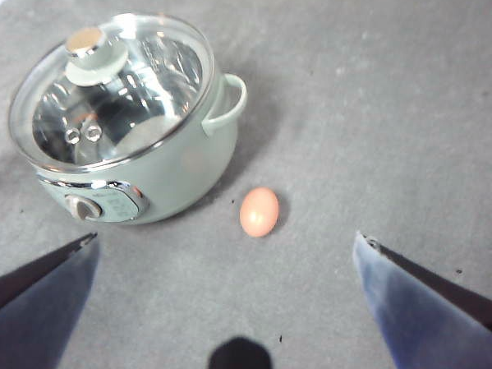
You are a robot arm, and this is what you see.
Would you need to add to the lid's x-coordinate to reach the centre's x?
=> Yes
Which side of the knob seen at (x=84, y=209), left or right, should a spoon go if it must sit between the knob and the egg seen at (x=259, y=209) in the picture?
=> Right
Is this statement true or false: the egg seen at (x=259, y=209) is not to the left of the lid?
=> True
